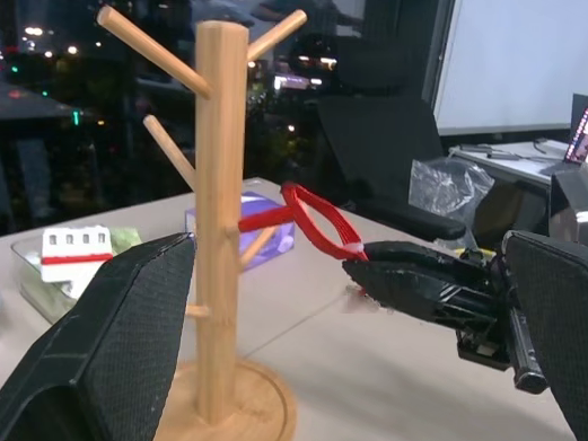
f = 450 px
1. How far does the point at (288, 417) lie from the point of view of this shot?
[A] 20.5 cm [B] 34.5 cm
[B]
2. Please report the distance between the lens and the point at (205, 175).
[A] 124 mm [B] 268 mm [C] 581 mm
[B]
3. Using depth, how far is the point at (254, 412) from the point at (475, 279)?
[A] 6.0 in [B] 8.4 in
[B]
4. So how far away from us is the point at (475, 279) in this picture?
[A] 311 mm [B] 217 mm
[B]
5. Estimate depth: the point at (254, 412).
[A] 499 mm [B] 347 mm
[B]
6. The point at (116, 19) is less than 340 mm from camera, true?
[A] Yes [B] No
[A]
